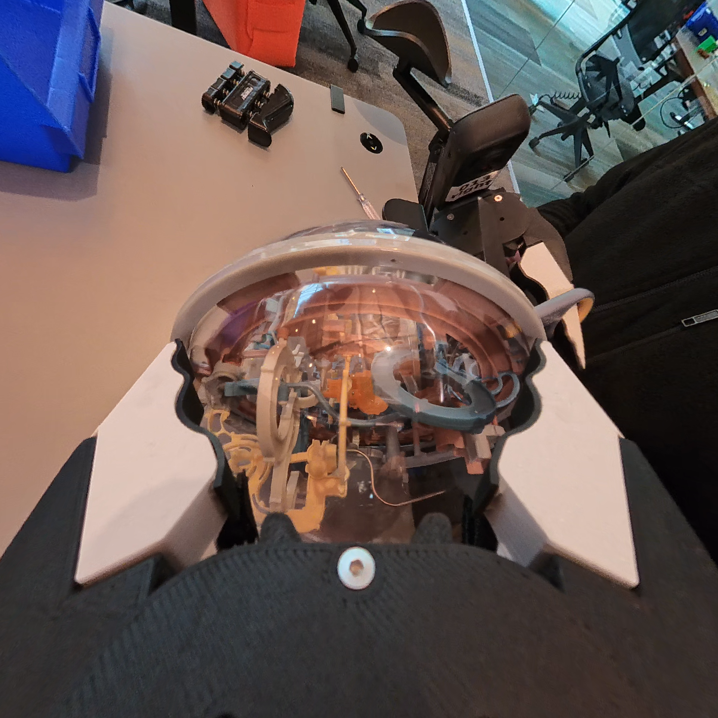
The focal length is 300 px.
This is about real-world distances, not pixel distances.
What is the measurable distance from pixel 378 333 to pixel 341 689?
10.4cm

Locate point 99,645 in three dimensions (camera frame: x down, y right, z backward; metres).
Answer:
(0.042, -0.038, -0.044)

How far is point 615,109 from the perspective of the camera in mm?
2213

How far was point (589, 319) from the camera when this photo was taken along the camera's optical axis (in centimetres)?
28.5

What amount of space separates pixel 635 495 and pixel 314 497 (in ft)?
0.370

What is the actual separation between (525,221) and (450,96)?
2.454 m

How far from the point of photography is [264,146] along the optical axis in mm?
348

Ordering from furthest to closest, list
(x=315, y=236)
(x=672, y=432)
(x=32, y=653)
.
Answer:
(x=672, y=432)
(x=315, y=236)
(x=32, y=653)

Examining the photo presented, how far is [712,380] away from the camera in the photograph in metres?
0.212

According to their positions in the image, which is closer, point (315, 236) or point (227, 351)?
point (315, 236)

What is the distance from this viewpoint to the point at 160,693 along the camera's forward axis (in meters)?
0.038

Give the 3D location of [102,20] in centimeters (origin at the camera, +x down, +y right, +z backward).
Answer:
(-34.9, -26.5, -31.1)

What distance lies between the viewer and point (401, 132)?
18.05 inches

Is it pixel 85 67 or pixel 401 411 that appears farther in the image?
pixel 85 67

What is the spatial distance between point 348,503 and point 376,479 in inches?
1.33

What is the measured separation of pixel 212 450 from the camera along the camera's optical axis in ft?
0.241

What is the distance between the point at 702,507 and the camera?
0.214 m
